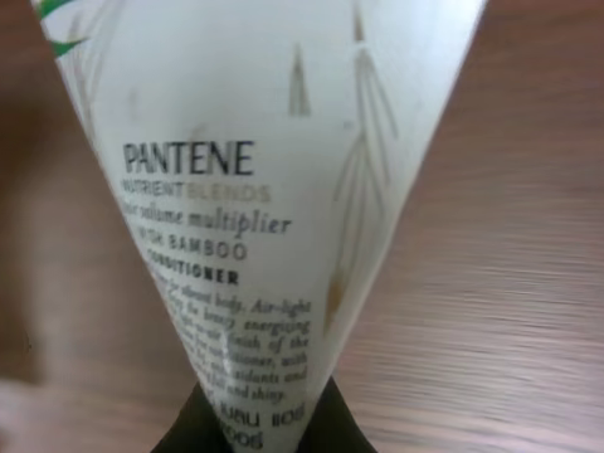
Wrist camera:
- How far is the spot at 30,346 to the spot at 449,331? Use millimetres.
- Looks like 177 millimetres.
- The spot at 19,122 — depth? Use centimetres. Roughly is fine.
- Approximately 14 centimetres.
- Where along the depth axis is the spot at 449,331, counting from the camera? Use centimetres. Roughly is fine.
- 16 centimetres or so.
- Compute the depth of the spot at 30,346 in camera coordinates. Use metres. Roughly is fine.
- The spot at 30,346 sits about 0.17 metres away.
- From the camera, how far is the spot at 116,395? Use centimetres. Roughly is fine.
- Roughly 18 centimetres.
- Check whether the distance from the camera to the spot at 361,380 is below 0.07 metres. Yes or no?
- No.
